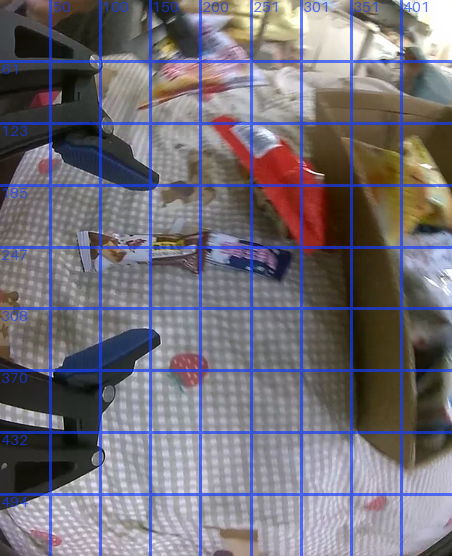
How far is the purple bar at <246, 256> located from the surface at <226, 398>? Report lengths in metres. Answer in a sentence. They're about 0.089 m apart.
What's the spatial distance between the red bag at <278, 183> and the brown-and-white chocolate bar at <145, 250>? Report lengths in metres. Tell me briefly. Around 0.090 m.
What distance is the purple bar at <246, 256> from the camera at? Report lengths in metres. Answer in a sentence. The camera is 0.153 m from the purple bar at <246, 256>.
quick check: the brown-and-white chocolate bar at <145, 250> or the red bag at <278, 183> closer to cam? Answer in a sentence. The red bag is the nearer one.
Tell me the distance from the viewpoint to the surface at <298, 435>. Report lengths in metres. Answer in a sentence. The depth is 0.120 m.
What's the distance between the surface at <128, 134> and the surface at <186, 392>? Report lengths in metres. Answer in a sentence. It's about 0.230 m.
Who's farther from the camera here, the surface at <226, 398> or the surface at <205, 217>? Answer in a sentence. The surface at <205, 217> is deeper.
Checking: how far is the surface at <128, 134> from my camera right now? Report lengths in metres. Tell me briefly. 0.193 m.
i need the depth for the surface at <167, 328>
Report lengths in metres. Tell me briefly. Roughly 0.140 m.
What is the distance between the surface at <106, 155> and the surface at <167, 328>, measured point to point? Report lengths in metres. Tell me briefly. Estimated: 0.102 m.
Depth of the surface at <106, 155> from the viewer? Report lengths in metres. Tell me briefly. Estimated at 0.070 m.
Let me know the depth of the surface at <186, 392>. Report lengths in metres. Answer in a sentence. The camera is 0.127 m from the surface at <186, 392>.
